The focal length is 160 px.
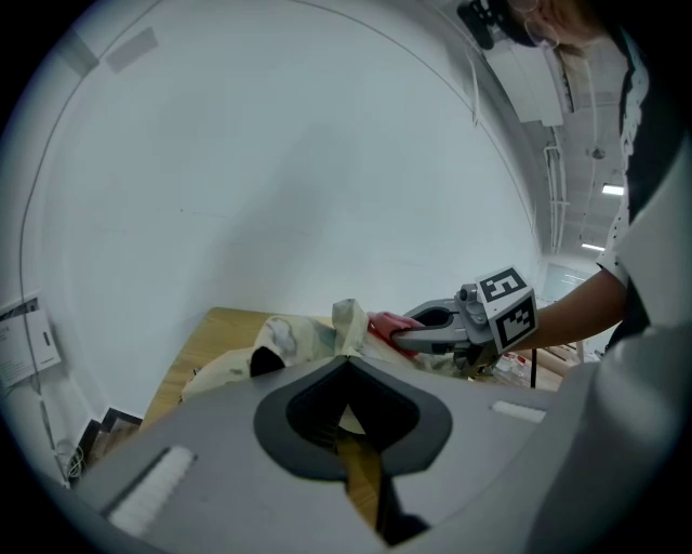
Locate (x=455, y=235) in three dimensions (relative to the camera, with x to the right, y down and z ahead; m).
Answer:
(0.549, -0.201, 0.716)

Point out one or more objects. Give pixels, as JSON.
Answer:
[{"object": "fabric", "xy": [349, 321]}]

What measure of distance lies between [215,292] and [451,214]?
0.973 m

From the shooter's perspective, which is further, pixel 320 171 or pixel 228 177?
pixel 320 171

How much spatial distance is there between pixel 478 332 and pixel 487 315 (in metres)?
0.030

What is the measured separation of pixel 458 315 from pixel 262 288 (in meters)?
0.463

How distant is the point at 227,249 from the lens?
1.227 ft

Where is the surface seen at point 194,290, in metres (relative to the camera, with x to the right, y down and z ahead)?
(-0.419, 0.042, 0.352)

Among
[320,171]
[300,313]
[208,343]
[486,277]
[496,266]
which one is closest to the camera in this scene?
[486,277]

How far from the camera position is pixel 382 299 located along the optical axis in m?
0.613

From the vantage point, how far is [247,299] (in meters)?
0.423

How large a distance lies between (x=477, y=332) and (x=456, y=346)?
1.25 inches

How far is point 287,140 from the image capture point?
364 millimetres

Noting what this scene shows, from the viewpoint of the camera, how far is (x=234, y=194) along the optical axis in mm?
349

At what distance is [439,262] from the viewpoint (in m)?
0.702

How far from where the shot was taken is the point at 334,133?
408mm

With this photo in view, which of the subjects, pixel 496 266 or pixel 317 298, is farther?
pixel 496 266

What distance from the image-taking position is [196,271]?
1.138 feet
